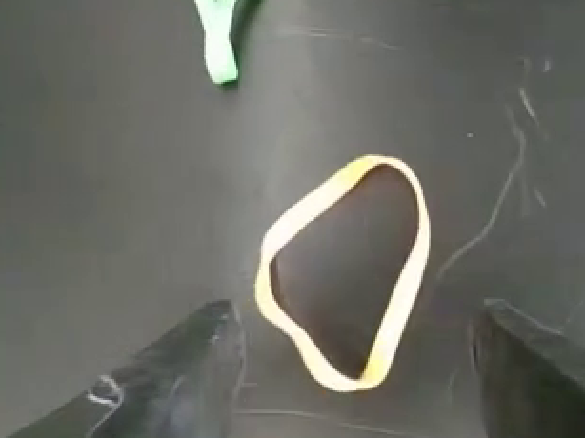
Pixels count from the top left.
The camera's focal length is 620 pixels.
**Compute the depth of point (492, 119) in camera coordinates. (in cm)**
18.7 cm

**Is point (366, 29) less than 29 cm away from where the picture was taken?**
yes

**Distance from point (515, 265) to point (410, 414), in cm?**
5.3 cm

